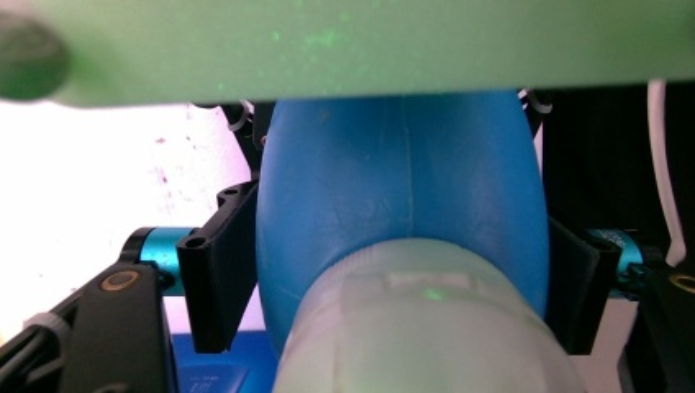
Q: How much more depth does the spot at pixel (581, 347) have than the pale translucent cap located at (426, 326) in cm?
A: 2.8 centimeters
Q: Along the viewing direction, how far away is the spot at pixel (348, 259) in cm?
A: 6.7 centimeters
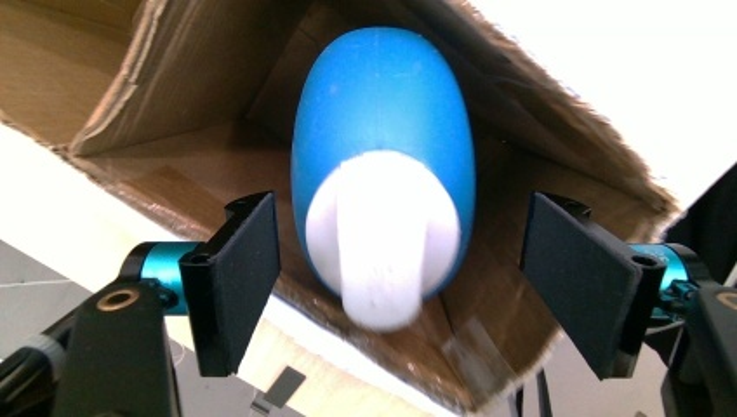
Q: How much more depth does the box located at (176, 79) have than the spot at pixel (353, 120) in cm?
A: 5.1 centimeters
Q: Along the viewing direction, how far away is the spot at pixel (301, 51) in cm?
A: 24.7 centimeters
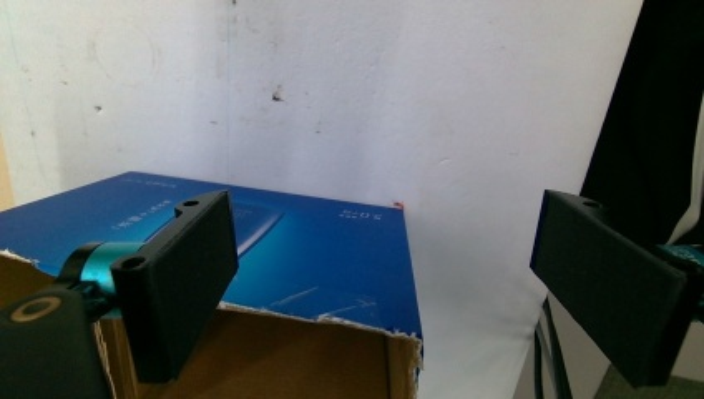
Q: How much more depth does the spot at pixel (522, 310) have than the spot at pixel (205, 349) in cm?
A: 6.0 centimeters
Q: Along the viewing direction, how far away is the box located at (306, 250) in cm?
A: 21.6 centimeters
